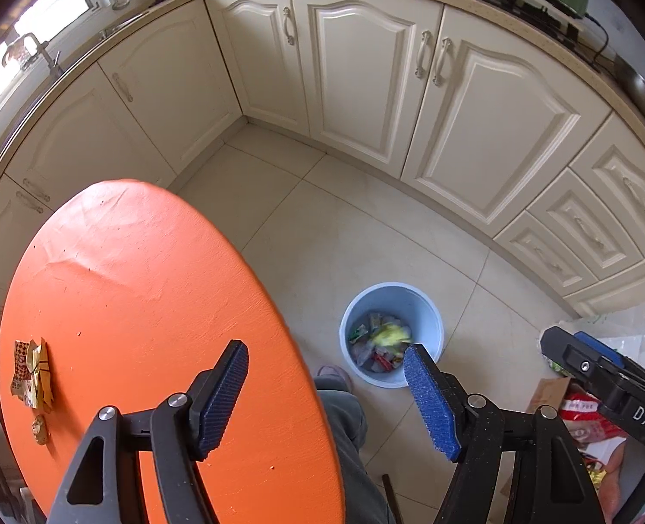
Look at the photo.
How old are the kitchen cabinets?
The photo can't show how old the cabinets are.
Answer this for the image: the bin at [350, 316] closer to the camera than pixel [403, 271]?
yes
What's the distance from my viewpoint to the round orange counter at [143, 286]?
Approximately 6.6 inches.
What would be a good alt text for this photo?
Black gripper jaws with blue pads are held over a kitchen with an orange table, cream cabinets and a tiled floor.
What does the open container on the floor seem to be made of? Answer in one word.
Plastic
